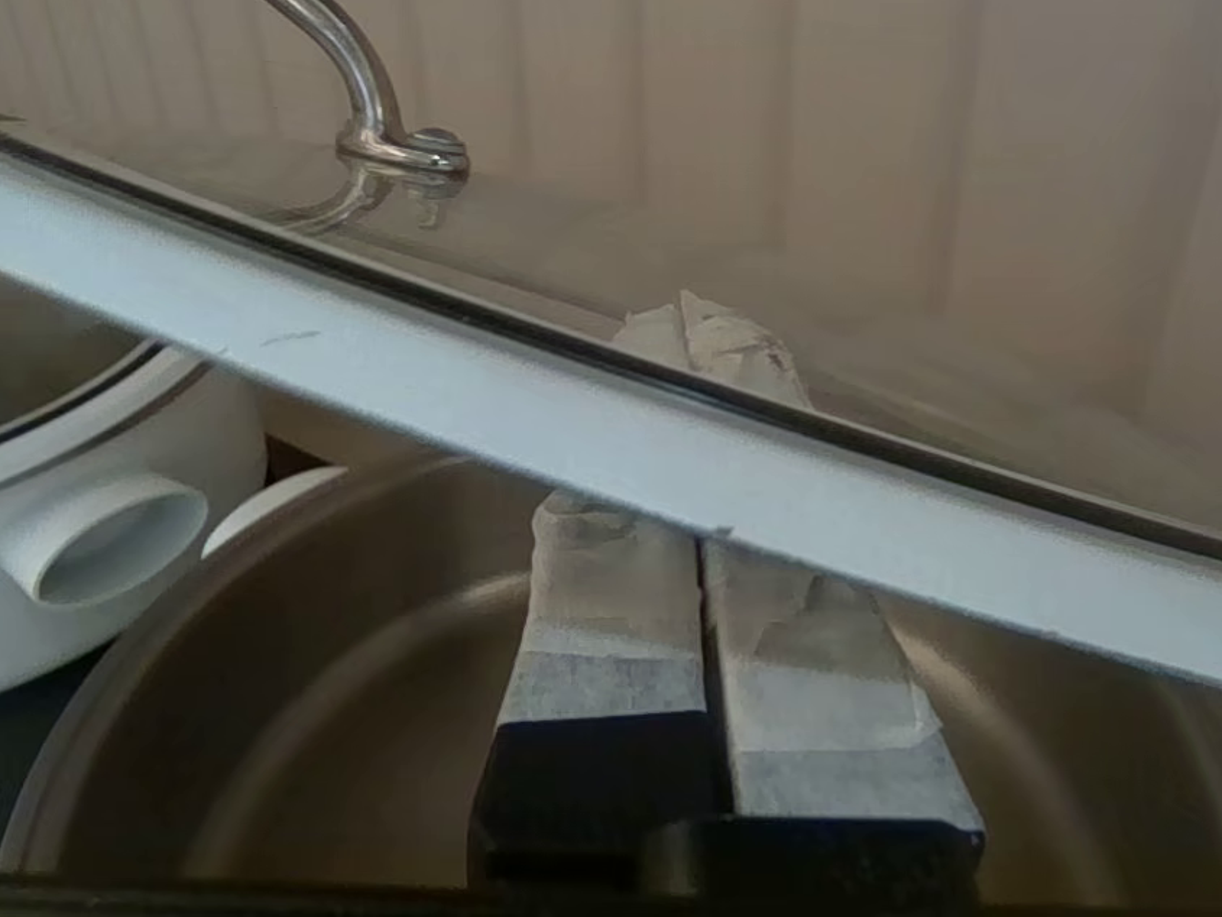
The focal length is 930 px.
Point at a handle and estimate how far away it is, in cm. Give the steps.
Location: (103, 538)
Edge pixels: (85, 489), (127, 592)
Span in the image = sqrt((127 - 85)**2 + (592 - 489)**2) = 111 px
Physical span ~ 5.1 cm
Distance from the camera = focal length * physical span / span in the image = 930 * 5.1 / 111 = 42.7 cm
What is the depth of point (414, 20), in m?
0.512
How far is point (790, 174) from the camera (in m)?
0.411
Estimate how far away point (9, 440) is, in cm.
39.3
